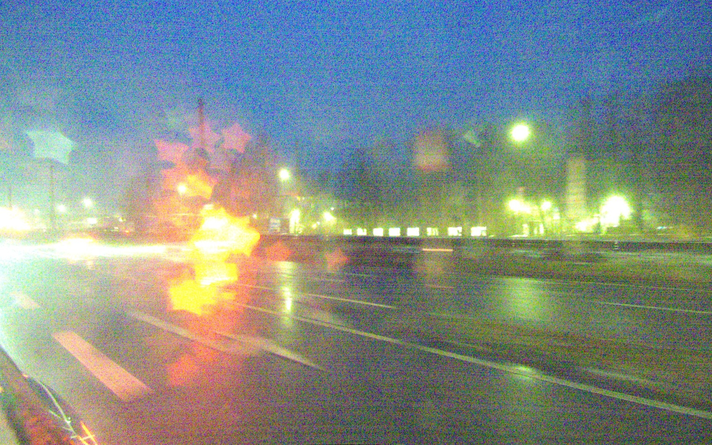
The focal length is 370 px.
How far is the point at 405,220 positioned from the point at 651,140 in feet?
92.2

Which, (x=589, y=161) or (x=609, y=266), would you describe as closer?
(x=609, y=266)

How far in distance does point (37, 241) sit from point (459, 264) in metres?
64.4

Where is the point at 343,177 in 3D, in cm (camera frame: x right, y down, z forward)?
(-122, -767, 6635)

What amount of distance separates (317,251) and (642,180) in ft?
145

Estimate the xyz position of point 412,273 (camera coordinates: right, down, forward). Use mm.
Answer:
(2225, 1806, 13272)

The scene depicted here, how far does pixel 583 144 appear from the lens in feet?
151

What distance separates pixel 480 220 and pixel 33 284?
42.8m

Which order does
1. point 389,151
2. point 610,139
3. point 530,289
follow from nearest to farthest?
point 530,289, point 610,139, point 389,151

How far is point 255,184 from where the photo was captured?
75.3 meters

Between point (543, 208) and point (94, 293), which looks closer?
point (94, 293)

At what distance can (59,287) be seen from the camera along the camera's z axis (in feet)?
34.4

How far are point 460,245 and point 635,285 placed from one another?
33.4ft

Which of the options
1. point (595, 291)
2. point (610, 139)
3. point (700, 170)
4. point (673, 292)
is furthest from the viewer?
point (610, 139)

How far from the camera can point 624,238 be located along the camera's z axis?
21.1 meters

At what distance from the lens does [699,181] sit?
119 feet

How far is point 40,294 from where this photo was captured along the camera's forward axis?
30.4ft

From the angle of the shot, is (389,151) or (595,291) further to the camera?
(389,151)

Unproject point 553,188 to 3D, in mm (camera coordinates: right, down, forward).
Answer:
(26770, -4127, 48846)

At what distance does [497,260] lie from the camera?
12727 millimetres

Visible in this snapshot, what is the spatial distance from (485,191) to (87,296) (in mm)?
44247

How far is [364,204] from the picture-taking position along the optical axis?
5587 cm

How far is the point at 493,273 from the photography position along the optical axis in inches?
465
